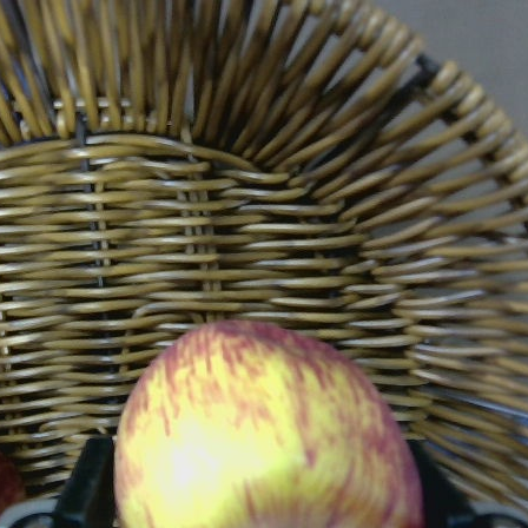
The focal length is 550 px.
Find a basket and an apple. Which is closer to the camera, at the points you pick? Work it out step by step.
Basket: pixel (60, 185), depth: about 16.4 cm
Apple: pixel (262, 453), depth: about 10.2 cm
Comparison: 10.2 < 16.4
Answer: apple
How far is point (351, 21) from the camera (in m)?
0.12
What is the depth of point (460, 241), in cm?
14.6
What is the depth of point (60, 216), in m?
0.17
